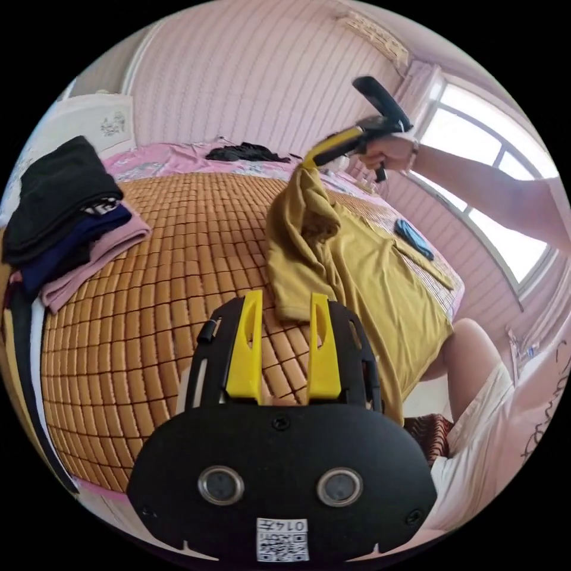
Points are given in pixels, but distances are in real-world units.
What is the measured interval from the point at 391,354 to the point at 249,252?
0.39 m

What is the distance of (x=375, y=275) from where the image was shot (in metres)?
0.46

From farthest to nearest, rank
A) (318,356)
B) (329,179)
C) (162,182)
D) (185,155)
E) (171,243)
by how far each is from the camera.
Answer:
(329,179), (185,155), (162,182), (171,243), (318,356)

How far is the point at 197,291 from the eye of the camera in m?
0.26

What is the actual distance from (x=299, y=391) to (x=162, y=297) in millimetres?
265

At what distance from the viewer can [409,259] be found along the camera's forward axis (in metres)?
0.69

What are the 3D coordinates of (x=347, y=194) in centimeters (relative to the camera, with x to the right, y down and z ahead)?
(43.0, -68.9, 103.9)

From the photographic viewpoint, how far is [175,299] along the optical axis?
241 mm

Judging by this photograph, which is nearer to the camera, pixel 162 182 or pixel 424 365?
pixel 424 365

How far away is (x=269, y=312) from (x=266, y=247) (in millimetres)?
175

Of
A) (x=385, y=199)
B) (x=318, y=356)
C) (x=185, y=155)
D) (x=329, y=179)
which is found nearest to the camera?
(x=318, y=356)

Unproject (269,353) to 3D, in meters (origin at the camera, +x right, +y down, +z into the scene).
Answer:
(-0.028, 0.094, 0.244)

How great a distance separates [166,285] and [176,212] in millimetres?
266

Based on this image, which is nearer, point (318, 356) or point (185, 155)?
point (318, 356)

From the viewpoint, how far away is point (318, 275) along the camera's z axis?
0.36 m

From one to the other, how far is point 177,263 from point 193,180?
0.51m

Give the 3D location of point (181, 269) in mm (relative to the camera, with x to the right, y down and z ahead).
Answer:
(-199, -41, 279)

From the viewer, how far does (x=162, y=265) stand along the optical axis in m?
0.27

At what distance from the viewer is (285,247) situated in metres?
0.36

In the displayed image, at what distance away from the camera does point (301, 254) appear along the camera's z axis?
358mm

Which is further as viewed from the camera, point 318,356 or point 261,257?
point 261,257

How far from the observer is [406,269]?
54.9 cm

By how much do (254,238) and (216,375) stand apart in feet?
1.24
